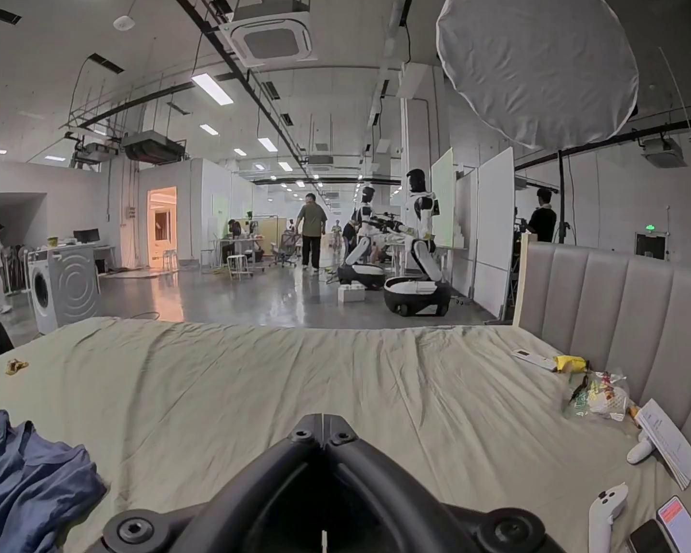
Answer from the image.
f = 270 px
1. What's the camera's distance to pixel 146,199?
597.0 cm
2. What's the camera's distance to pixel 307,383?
57.3 cm
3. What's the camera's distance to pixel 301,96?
614.8 cm
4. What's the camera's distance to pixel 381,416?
46.4 cm
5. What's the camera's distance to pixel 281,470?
6.6 cm
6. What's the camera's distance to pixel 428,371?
64.5 cm
